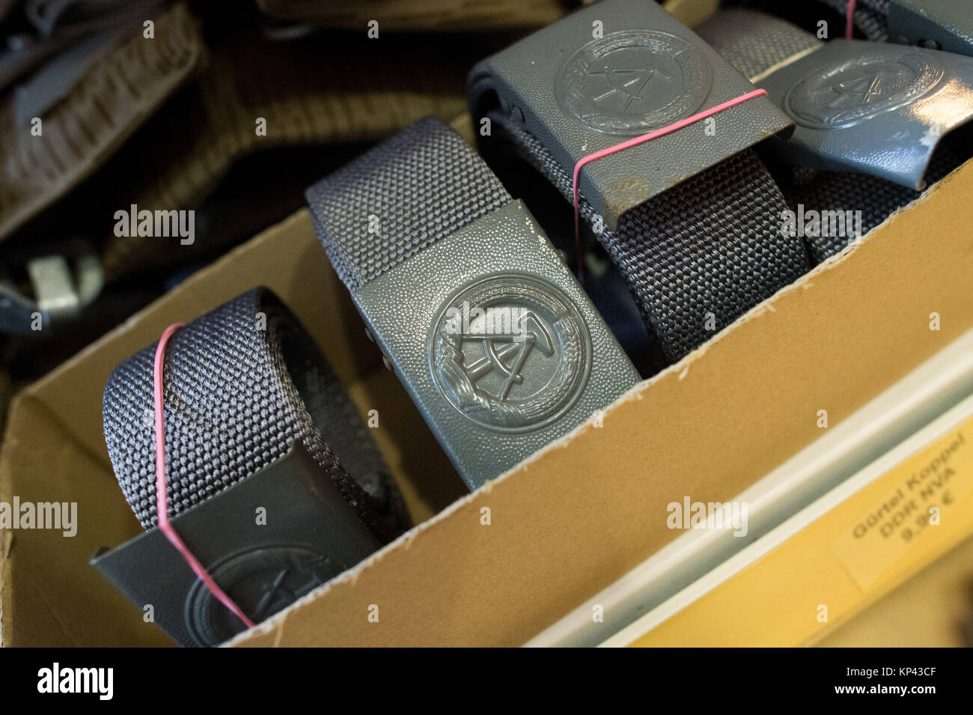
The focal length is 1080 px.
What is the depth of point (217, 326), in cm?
29.4
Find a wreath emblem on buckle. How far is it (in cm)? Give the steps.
Location: (511, 351)
Opposite edges: (433, 330), (587, 374)
Span in pixels = sqrt((587 - 433)^2 + (374 - 330)^2) = 160 px
Actual span ≈ 4.1 cm
Distance = focal length * actual span / span in pixels = 1080 * 4.1 / 160 = 27.7 cm
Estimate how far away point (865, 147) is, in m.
0.272
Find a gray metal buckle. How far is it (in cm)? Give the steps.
Location: (495, 343)
Opposite edges: (422, 251), (566, 432)
Span in pixels = sqrt((566 - 422)^2 + (432 - 251)^2) = 231 px
Actual span ≈ 6.0 cm
Distance = focal length * actual span / span in pixels = 1080 * 6.0 / 231 = 28.1 cm
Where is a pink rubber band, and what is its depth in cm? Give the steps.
Location: (162, 481)
Opposite edges: (159, 341), (249, 627)
Span in pixels = sqrt((249 - 159)^2 + (627 - 341)^2) = 300 px
Actual span ≈ 7.3 cm
Distance = focal length * actual span / span in pixels = 1080 * 7.3 / 300 = 26.3 cm
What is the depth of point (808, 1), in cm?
35.2
